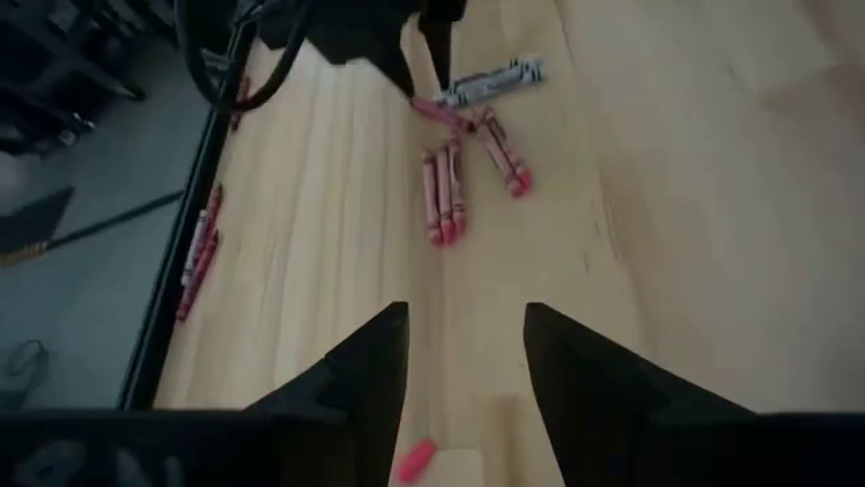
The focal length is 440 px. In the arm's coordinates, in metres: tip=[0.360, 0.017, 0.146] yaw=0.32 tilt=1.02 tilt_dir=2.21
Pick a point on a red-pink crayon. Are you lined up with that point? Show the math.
Red-pink crayon: pixel (415, 460)
Where the gripper would land, going straight down: (588, 432)
Error right in the image ≈ -0.094 m
Error up in the image ≈ -0.008 m
Image right, in the arm's axes = (cos(yaw), sin(yaw)) = (cos(0.32), sin(0.32)) = (0.949, 0.315)
Image up, in the arm's axes = (-sin(yaw), cos(yaw)) = (-0.315, 0.949)
Move = error right · image right + error up · image up = -0.094 · (0.949, 0.315) + (-0.008) · (-0.315, 0.949) = (-0.087, -0.037) m
New position = tip + move = (0.360, 0.017) + (-0.087, -0.037) = (0.273, -0.020) m
Distance to move = √((-0.087)² + (-0.037)²) = 0.095 m
Lined up (within 0.02 m)? 0.095 ≥ 0.02, so no
